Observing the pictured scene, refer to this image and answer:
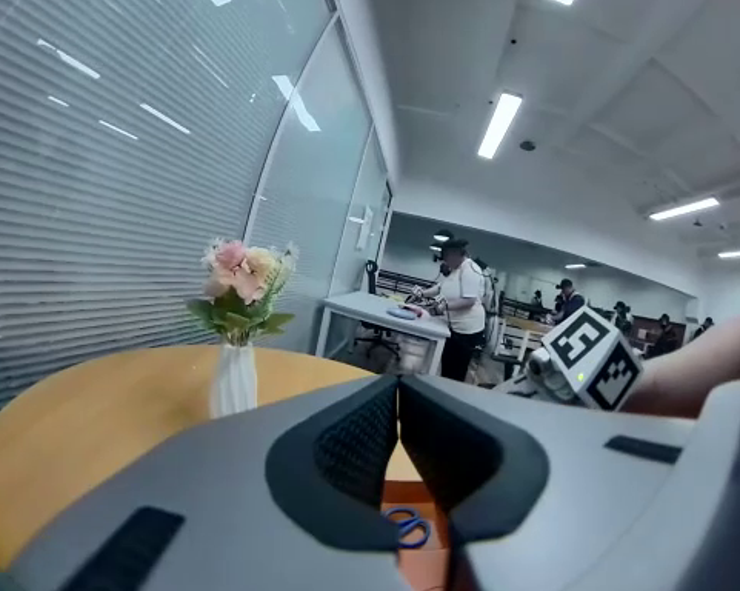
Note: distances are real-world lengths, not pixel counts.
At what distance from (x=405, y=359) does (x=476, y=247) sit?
327.9cm

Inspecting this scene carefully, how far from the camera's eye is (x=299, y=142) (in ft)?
3.17

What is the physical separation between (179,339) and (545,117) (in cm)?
431.7

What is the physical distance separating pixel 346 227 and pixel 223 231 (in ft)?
4.28

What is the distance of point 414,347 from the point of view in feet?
11.50

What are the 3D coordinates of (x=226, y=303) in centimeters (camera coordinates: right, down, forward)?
(-18.8, 1.5, 28.4)

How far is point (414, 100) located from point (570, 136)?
8.087 feet

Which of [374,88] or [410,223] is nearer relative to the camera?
[374,88]

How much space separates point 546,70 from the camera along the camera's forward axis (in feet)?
4.67

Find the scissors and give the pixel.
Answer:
(408, 528)

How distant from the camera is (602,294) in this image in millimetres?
4342

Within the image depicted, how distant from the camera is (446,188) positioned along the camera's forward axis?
3624mm

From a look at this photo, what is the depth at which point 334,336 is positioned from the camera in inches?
98.98

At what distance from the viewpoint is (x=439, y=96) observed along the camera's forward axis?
2364 mm

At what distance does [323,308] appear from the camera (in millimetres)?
1976

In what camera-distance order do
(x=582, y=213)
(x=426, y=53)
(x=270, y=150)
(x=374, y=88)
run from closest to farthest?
(x=270, y=150) < (x=374, y=88) < (x=426, y=53) < (x=582, y=213)

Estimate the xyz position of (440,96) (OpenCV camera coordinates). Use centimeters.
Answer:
(92.6, -267.5, 235.8)

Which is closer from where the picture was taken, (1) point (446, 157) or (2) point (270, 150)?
(2) point (270, 150)
